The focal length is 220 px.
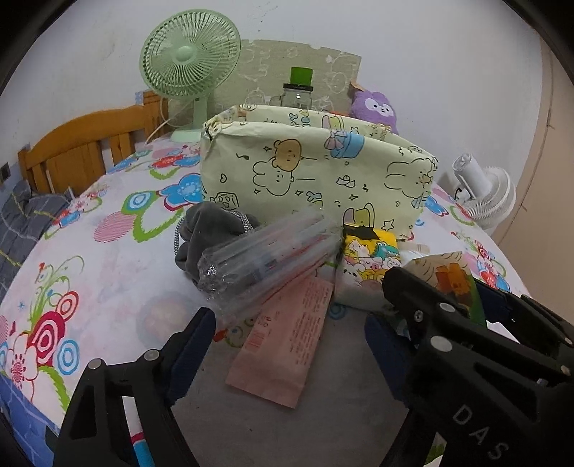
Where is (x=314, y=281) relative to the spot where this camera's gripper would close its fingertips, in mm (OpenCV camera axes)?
(18, -13, 23)

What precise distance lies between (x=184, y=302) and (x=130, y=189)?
0.732ft

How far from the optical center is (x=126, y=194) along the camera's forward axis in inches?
9.11

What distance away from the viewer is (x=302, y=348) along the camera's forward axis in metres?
0.114

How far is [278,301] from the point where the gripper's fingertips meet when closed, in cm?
0.8

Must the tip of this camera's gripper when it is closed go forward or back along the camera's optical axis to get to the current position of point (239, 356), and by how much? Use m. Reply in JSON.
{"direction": "back", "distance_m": 0.021}

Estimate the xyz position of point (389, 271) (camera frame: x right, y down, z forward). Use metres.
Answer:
(0.052, 0.011, 0.105)

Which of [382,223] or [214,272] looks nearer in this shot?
[214,272]

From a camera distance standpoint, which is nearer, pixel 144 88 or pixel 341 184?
pixel 341 184

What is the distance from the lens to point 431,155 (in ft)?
0.508

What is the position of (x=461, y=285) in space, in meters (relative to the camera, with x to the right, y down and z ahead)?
(0.095, 0.019, 0.094)

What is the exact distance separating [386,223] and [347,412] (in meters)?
0.156

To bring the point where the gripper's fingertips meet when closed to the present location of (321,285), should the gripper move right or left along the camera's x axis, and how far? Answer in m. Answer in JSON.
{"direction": "right", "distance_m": 0.023}

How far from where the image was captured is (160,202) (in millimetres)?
221

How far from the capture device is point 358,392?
10.2 centimetres

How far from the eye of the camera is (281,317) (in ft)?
0.414

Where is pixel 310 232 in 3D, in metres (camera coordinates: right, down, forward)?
(0.014, -0.013, 0.148)

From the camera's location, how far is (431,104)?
514 millimetres

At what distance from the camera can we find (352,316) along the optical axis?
0.465 ft

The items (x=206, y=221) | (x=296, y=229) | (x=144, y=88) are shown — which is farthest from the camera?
(x=144, y=88)

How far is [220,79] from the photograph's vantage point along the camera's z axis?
0.333 meters

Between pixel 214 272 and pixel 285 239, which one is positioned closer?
pixel 214 272

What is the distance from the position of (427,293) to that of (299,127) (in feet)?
0.399

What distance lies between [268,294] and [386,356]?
75 mm

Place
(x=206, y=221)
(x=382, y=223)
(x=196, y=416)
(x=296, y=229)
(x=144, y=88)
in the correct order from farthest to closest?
(x=144, y=88)
(x=382, y=223)
(x=296, y=229)
(x=206, y=221)
(x=196, y=416)

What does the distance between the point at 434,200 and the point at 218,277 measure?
38.2 centimetres

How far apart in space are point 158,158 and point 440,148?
0.892 metres
